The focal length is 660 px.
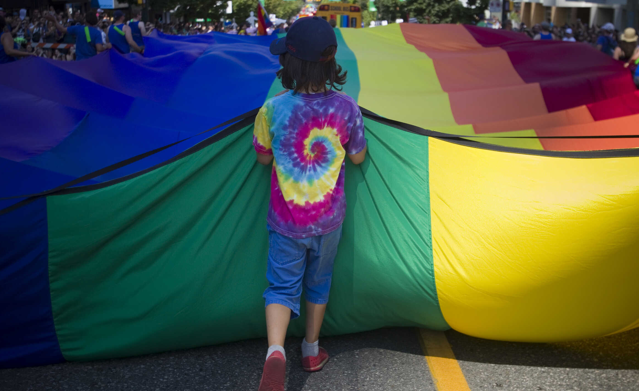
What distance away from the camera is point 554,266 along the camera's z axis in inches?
123

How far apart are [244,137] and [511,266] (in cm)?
144

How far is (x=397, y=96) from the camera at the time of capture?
21.9ft

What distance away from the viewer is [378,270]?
11.1ft

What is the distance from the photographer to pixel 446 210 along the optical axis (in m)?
3.34

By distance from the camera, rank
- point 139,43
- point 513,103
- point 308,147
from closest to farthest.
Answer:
point 308,147 → point 513,103 → point 139,43

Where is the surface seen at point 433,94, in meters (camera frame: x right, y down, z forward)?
(1.15, -1.02, 6.72)

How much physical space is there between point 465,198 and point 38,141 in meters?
2.71

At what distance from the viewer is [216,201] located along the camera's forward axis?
3330mm

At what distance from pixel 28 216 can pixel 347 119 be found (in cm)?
161

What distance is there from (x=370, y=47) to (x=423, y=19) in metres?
38.9

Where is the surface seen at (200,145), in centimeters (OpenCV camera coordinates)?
(-59, -25, 328)

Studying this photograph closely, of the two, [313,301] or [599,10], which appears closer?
[313,301]

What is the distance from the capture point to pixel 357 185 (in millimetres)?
3390

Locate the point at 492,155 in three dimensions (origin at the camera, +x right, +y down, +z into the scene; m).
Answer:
(0.87, -0.20, 3.36)

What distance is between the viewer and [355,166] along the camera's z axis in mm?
3384

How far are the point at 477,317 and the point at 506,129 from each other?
2.78 meters

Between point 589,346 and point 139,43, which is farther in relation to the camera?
point 139,43

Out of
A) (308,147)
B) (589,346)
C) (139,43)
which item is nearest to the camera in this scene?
(308,147)

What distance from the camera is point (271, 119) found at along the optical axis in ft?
9.50

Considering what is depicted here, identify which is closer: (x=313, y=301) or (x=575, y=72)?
(x=313, y=301)

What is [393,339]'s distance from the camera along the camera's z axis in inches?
141

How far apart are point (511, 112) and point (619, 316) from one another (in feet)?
11.6
